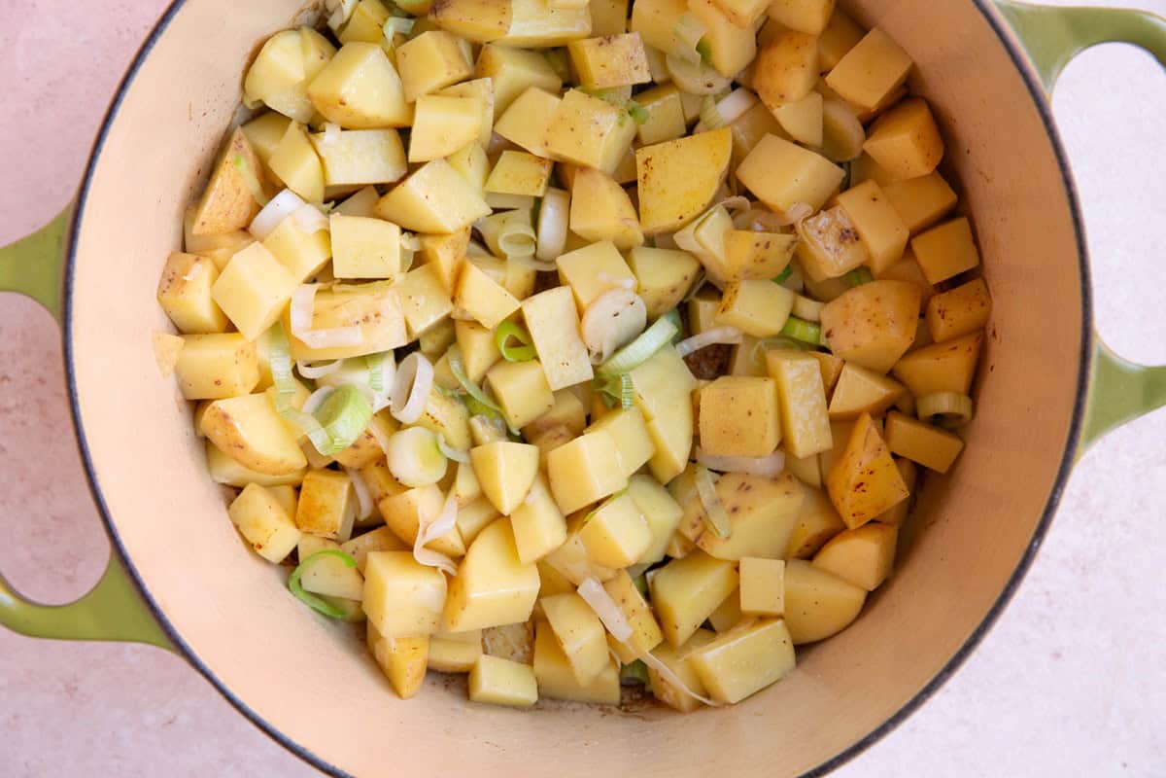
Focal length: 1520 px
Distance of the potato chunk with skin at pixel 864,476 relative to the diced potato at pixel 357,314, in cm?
14.8

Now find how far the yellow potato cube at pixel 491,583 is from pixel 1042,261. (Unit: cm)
17.0

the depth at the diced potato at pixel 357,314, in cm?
41.7

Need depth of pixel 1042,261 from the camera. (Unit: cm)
39.1

